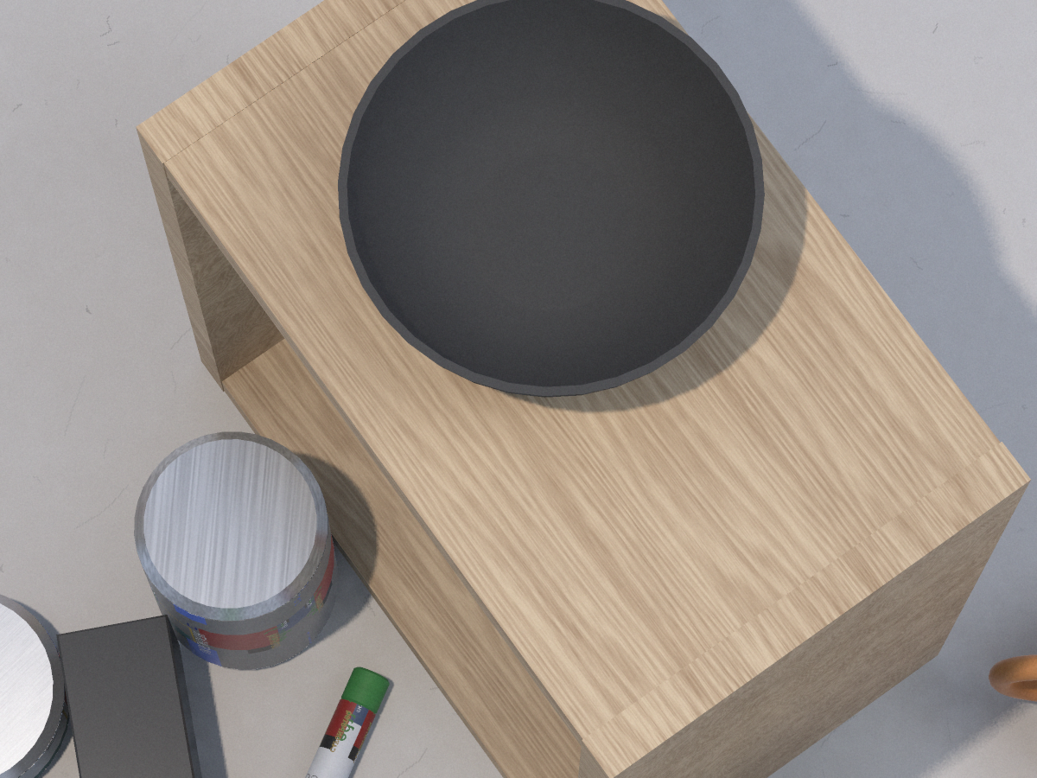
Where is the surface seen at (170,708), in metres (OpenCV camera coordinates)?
(-0.135, 0.124, 1.632)

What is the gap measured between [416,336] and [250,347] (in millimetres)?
342

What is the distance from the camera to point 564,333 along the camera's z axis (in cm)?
140.7

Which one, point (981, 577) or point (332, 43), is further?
point (981, 577)

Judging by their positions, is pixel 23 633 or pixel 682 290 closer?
pixel 682 290

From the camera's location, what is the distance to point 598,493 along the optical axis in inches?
55.09

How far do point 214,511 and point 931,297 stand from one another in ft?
1.075

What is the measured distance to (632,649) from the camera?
1.386 metres

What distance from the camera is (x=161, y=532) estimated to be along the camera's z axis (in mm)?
1604

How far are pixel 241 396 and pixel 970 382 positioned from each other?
0.981ft

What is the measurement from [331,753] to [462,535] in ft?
0.997

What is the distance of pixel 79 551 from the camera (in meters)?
1.714

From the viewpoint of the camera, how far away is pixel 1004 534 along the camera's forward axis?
171.7cm

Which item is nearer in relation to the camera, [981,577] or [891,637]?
[891,637]

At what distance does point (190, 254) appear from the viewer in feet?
5.043

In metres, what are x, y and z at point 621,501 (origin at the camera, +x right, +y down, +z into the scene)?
(0.034, 0.037, 1.399)

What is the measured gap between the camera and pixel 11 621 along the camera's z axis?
5.484ft
